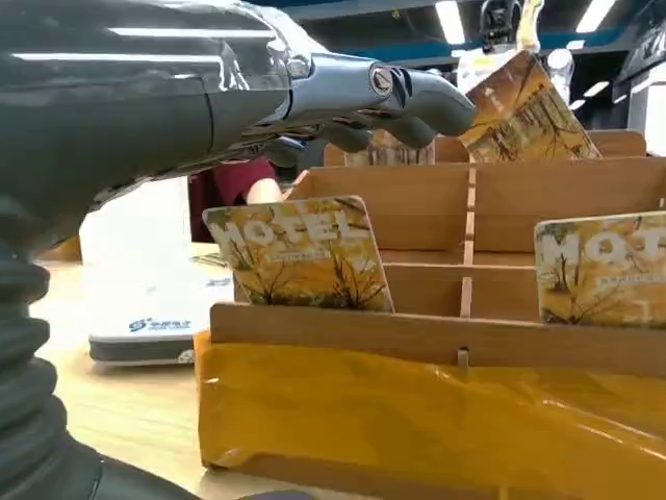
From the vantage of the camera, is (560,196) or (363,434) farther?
(560,196)

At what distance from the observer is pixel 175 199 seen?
0.71m

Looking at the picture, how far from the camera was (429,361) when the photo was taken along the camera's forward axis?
0.490 feet

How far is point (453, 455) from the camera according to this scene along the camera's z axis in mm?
146

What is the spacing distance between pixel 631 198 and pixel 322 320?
0.18 metres

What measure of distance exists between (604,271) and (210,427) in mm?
148

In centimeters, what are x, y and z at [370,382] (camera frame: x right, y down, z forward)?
(1.3, 4.6, 15.4)

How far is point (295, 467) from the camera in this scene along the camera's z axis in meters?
0.17

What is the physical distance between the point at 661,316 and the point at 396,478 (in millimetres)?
100

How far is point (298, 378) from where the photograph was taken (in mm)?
162

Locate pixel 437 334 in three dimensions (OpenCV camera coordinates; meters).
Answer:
(0.035, 0.028, 0.147)

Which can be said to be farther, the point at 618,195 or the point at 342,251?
the point at 618,195

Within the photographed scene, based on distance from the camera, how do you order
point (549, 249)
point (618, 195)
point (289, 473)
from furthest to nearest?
point (618, 195) → point (289, 473) → point (549, 249)

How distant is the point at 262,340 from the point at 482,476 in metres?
0.09

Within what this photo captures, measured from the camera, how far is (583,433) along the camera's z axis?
13.3 cm

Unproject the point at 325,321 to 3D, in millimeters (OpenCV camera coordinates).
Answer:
(-3, 25, 158)

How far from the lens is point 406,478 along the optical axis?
6.00 inches

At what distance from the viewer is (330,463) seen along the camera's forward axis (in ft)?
0.53

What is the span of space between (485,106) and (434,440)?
174 mm

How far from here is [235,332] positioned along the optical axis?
0.17 m

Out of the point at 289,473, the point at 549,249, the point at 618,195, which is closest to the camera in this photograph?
the point at 549,249

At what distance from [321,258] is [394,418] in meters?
0.06

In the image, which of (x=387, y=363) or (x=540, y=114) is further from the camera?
(x=540, y=114)
